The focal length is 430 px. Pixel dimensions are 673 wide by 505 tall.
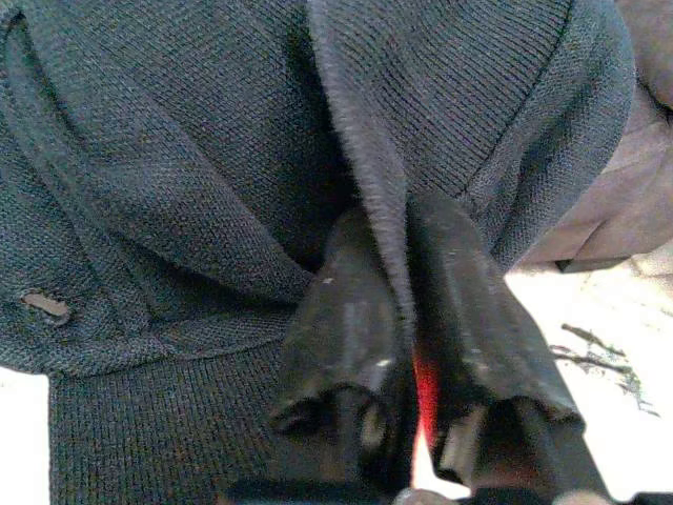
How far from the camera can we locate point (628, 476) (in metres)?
0.71

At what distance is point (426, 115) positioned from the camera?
0.09m

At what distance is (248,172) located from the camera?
0.278 feet

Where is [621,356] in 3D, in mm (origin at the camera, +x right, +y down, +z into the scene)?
(557, 213, 838)

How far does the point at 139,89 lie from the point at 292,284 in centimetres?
4.8

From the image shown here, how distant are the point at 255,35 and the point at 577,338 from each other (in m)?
0.95

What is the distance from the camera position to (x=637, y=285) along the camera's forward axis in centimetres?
93.5

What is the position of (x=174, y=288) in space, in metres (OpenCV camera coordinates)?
(-0.037, 0.009, 0.096)

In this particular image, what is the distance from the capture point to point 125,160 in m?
0.08

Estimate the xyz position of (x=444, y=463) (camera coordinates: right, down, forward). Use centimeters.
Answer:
(1.6, 3.3, 6.4)

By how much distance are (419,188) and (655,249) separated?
920mm

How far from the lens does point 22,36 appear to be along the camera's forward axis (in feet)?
0.26

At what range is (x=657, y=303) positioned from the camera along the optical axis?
90.6 cm

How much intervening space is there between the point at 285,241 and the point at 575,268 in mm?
899

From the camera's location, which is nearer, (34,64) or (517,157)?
(34,64)

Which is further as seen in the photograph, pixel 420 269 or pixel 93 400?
pixel 93 400

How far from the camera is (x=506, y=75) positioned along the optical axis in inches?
3.55

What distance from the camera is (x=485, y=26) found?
0.09 meters

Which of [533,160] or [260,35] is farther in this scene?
[533,160]

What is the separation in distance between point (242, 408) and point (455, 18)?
0.09 meters

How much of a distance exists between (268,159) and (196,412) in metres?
0.06
